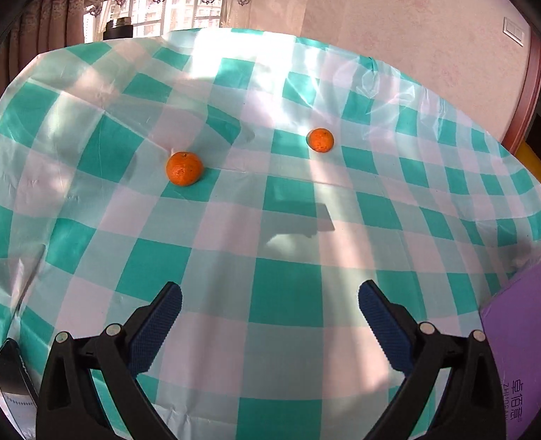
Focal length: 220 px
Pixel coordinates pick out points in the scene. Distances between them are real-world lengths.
Let me check the distance from point x=398, y=385 to point x=290, y=328.
roughly 0.108 m
So which is further, point x=395, y=328 or point x=115, y=71?
I'd go with point x=115, y=71.
ok so point x=214, y=169 and point x=290, y=328, which one is further away from the camera in this shot
It's point x=214, y=169.
